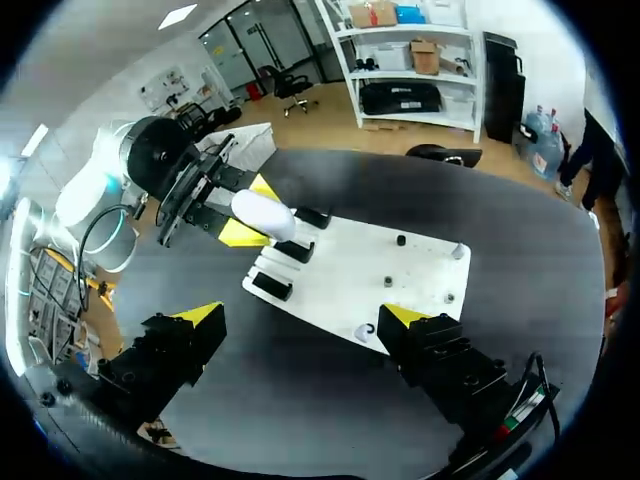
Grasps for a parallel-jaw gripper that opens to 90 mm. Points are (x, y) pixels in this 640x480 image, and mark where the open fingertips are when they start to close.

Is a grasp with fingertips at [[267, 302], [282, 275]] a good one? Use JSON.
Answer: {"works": true}

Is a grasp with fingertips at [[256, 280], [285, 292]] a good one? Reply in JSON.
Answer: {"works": false, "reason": "finger_hits_object"}

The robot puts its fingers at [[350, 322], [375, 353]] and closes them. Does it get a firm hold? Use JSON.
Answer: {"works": true}

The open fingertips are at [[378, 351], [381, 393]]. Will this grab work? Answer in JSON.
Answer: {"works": false, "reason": "misses"}

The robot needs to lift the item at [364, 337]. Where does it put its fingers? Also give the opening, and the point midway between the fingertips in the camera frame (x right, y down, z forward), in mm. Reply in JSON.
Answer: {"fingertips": [[363, 311], [363, 361]], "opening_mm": 58, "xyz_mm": [61, 113, 208]}

